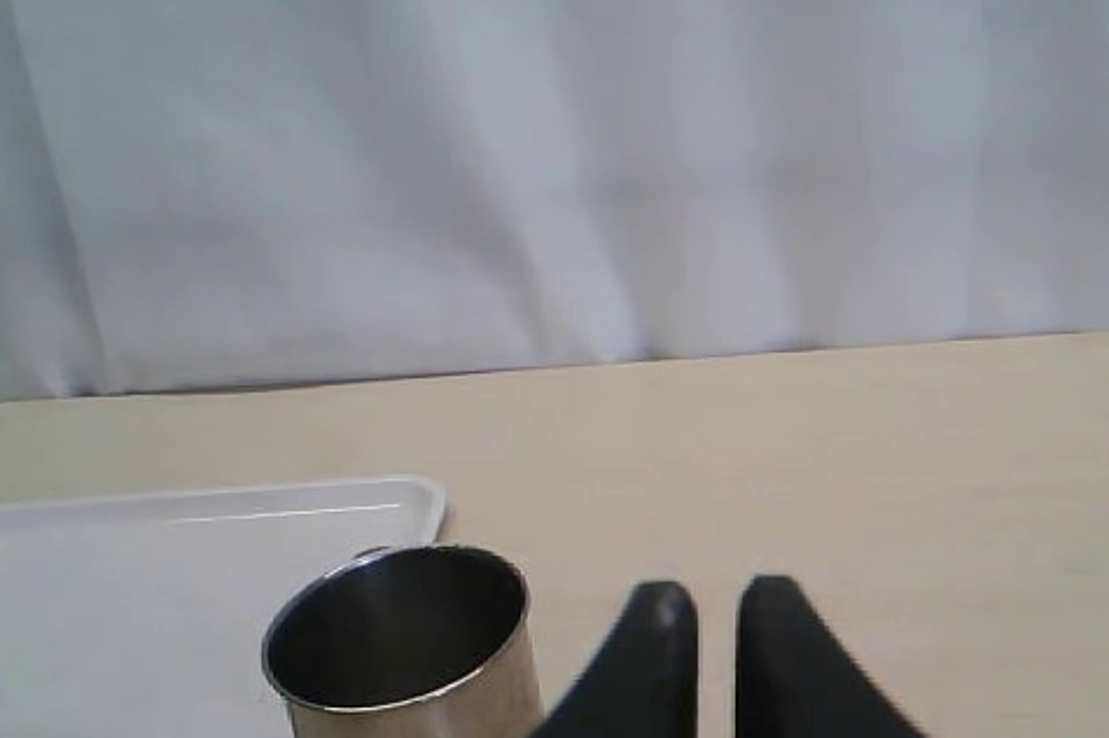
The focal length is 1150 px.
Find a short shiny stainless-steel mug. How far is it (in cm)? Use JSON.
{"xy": [402, 657], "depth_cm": 40.9}
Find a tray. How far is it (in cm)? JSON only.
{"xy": [96, 622], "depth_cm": 51.7}
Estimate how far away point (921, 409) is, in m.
0.63
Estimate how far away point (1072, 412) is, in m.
0.61
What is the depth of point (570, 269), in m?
0.70
